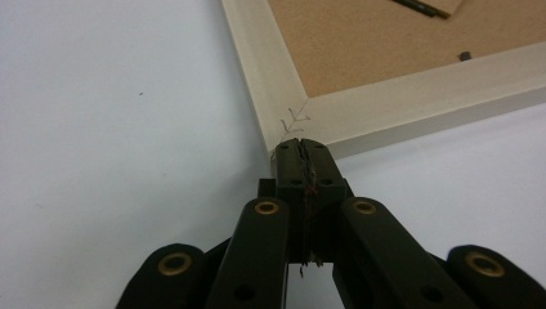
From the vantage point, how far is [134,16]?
6.71 inches

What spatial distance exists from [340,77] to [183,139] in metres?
0.085

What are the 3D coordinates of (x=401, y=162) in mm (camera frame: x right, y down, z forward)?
(58, 4, 126)

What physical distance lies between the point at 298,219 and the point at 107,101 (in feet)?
0.399

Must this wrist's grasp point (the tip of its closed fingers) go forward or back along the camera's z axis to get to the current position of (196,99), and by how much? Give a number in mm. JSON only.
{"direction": "forward", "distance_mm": 31}

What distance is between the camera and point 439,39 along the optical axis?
0.164 metres

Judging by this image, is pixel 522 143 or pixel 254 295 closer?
pixel 254 295

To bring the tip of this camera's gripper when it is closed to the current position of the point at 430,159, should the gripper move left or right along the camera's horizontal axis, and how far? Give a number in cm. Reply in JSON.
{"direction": "right", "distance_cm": 6.1}

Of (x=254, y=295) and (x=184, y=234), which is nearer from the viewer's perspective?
(x=254, y=295)

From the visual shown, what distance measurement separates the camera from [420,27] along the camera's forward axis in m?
0.167

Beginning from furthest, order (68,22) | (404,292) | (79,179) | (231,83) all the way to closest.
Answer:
1. (68,22)
2. (231,83)
3. (79,179)
4. (404,292)

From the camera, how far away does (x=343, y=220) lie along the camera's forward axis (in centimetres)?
7.1

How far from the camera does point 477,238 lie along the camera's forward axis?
0.110m

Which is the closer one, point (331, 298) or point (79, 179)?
point (331, 298)

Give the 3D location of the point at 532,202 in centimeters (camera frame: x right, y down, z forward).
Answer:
(10.8, 2.0, 11.6)

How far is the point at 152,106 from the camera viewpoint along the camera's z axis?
0.141 meters

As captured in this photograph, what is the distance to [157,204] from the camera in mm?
119

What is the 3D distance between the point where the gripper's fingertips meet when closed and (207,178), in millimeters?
42

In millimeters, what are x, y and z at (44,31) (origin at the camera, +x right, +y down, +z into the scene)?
(-136, -74, 165)

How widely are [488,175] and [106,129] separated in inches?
7.00

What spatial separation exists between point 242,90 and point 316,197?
86 millimetres

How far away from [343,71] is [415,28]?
60 mm

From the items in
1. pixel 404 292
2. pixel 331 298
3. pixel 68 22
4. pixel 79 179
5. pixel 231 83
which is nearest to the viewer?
pixel 404 292

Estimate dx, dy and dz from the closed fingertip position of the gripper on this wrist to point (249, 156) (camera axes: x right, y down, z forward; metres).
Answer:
(-0.021, -0.001, 0.017)

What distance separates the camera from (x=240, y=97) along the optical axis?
0.143 m

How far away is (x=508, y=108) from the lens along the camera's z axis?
0.127 meters

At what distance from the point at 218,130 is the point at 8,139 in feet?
0.330
